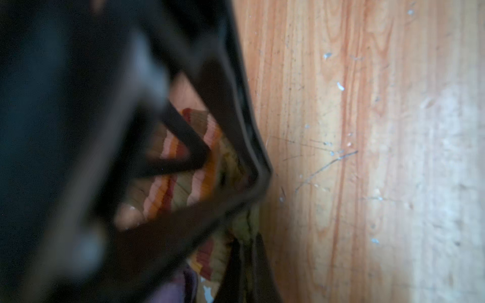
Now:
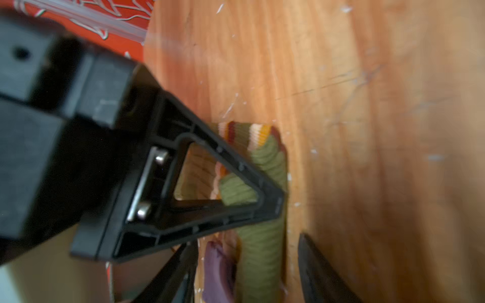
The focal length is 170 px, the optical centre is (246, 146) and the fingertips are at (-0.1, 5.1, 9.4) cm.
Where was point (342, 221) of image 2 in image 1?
[293, 270]
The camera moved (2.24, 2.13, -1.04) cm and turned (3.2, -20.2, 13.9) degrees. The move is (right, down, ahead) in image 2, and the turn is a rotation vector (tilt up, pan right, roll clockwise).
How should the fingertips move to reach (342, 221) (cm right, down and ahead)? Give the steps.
In image 1: (293, 270)
Lens distortion: small
Without the rotation = (293, 270) rotated by (-3.2, 20.2, -13.9) degrees = (414, 289)
Shift in x = 414 - 342 = 72 px
Pixels from centre = 414 - 246 = 168 px
Depth = (focal length * move right - pixels from centre * move ahead) / shift = (170 * 2.24 - 168 * (-1.04)) / 72 = (380.8 - (-174.72)) / 72 = 555.52 / 72 = 7.7 cm
Right of the camera ≈ 4.4 cm
Down from the camera ≈ 3.2 cm
From the fingertips = (right, down, depth) - fingertips = (4.4, 3.2, 7.7) - (-0.1, 5.1, 9.4) = (4.5, -1.9, -1.7) cm
Between the fingers? no
